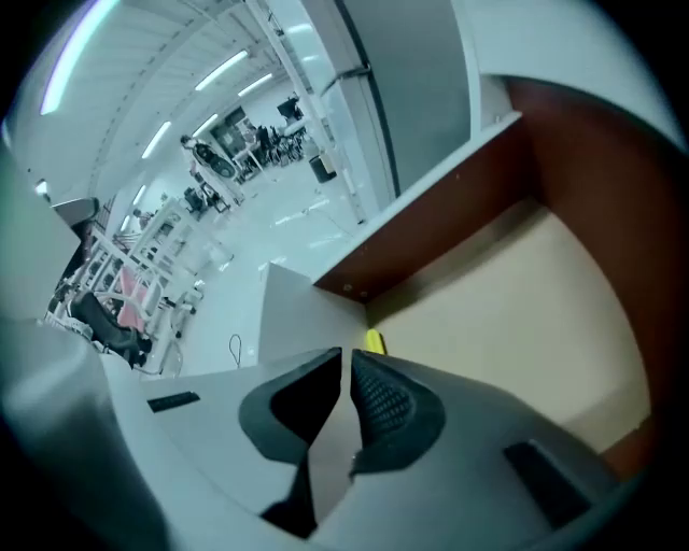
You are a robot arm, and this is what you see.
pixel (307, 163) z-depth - 238.5 centimetres
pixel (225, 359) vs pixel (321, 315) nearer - pixel (321, 315)
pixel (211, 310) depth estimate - 111.8 centimetres
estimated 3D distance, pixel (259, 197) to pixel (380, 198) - 262.2 centimetres
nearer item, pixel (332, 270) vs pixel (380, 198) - pixel (332, 270)
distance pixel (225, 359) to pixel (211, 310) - 55.9 centimetres
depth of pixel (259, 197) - 225.9 centimetres
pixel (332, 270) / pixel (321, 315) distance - 5.1 centimetres
